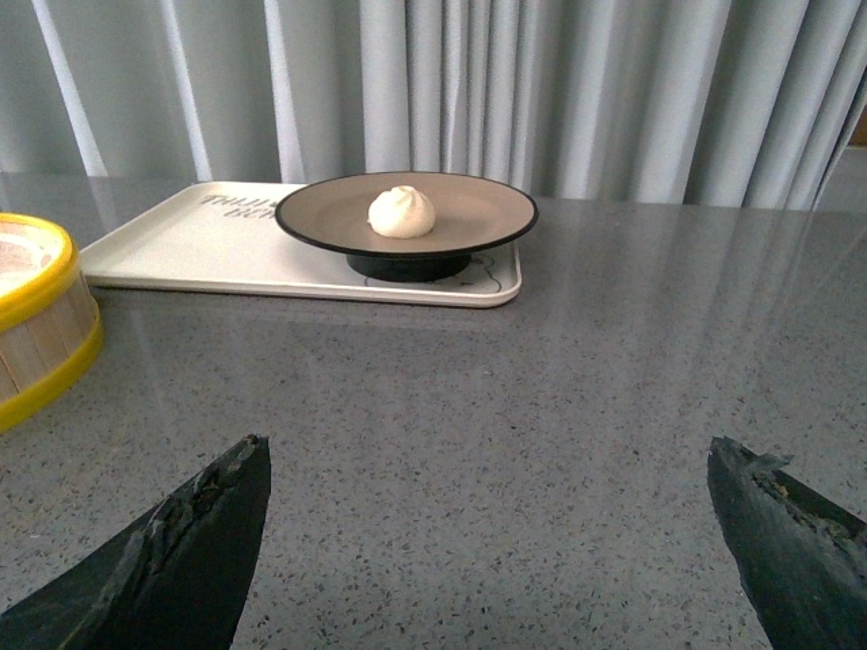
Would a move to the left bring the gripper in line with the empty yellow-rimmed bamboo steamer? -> yes
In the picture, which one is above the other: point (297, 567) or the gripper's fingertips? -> the gripper's fingertips
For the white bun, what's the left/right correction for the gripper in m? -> left: 0.035 metres
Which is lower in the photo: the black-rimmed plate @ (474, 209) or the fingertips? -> the fingertips
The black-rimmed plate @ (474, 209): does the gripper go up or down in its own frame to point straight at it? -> down
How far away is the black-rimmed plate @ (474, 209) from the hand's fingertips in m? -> 0.441 metres
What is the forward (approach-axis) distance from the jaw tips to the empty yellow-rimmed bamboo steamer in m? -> 0.181 metres
